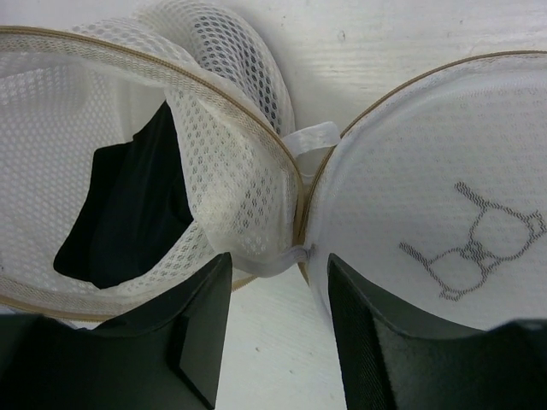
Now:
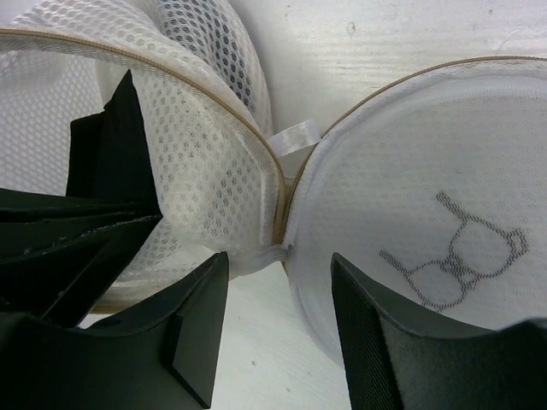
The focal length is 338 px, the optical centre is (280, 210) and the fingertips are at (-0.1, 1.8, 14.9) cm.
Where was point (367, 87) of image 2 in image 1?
[358, 88]
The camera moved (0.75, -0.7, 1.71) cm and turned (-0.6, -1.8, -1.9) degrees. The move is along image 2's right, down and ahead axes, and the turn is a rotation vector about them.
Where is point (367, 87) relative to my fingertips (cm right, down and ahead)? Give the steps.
In image 1: (358, 88)
Lens distortion: small
Without the rotation = (358, 88) rotated by (0.6, 1.8, 1.9) degrees = (374, 86)
Disparity in x = 374 - 367 = 7 px, too small to triangulate
Depth by eye: about 15.2 cm
Right of the camera = (x - centre x) * depth / focal length = (367 - 280) * 15.2 / 338 = 3.9 cm
Down from the camera = (y - centre y) * depth / focal length = (87 - 210) * 15.2 / 338 = -5.5 cm
Offset = (right, down, depth) - fingertips = (3.9, -5.5, 15.2) - (-0.1, 1.8, 14.9) = (4.0, -7.3, 0.3) cm
Between the fingers? no
